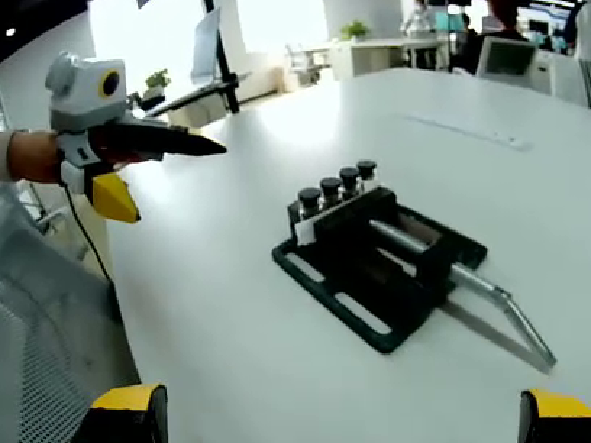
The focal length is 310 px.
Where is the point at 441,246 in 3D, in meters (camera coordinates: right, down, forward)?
(0.103, 0.017, 0.200)

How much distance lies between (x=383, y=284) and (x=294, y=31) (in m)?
5.015

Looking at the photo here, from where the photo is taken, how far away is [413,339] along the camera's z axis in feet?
0.629

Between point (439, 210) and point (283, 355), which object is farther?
point (439, 210)

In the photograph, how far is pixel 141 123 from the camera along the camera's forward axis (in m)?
0.287

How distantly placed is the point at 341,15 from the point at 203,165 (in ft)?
16.431

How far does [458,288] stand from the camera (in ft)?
0.714

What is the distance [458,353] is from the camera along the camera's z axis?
0.172 m

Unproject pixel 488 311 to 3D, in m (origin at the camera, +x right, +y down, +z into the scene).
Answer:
(0.144, 0.067, 0.191)

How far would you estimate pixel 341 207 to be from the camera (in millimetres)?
260

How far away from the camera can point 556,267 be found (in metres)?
0.203

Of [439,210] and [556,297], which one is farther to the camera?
[439,210]

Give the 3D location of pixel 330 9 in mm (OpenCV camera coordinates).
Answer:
(449, -3468, 4113)

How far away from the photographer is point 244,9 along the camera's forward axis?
3.724 metres

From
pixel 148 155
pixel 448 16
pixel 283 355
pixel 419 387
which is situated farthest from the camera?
pixel 448 16

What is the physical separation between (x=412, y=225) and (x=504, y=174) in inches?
8.37

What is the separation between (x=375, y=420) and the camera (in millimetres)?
151

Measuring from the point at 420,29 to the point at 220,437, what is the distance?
4.664 m

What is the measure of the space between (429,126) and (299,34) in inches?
183.61

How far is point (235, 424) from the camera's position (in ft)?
0.546

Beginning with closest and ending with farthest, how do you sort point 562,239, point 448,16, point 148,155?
point 562,239 → point 148,155 → point 448,16

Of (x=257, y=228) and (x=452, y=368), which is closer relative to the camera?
(x=452, y=368)

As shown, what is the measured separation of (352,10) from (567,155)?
520.7 centimetres
